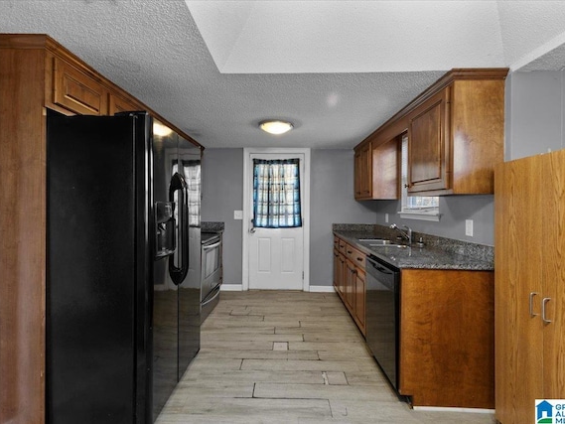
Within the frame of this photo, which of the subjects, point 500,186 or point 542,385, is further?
point 500,186

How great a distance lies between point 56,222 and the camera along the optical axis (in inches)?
66.8

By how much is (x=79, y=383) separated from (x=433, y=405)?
6.68 feet

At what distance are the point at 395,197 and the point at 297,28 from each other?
256 centimetres

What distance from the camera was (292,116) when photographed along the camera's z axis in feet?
10.7

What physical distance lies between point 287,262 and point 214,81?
10.9 ft

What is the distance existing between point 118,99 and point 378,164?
2843 mm

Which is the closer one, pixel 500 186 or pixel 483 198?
pixel 500 186

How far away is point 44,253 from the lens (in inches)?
66.9

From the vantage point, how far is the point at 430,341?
6.89 feet

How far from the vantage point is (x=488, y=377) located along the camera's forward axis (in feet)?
6.79

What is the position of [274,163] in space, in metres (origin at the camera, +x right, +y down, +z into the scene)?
(-0.12, -0.74, 5.11)

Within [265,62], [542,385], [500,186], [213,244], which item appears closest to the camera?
[542,385]

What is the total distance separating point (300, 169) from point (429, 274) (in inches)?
128

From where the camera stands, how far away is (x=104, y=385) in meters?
1.68

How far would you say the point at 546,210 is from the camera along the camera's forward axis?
4.83 ft

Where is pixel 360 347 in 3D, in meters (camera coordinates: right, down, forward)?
(0.70, 1.21, 3.02)

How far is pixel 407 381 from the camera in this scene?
2.11 metres

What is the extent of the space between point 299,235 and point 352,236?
968 millimetres

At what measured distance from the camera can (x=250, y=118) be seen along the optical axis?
11.2 ft

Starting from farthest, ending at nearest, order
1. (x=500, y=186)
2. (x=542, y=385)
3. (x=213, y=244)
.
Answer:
1. (x=213, y=244)
2. (x=500, y=186)
3. (x=542, y=385)

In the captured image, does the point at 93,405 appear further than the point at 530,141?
No

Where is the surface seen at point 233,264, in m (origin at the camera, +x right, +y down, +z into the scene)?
(-0.74, 0.81, 5.14)
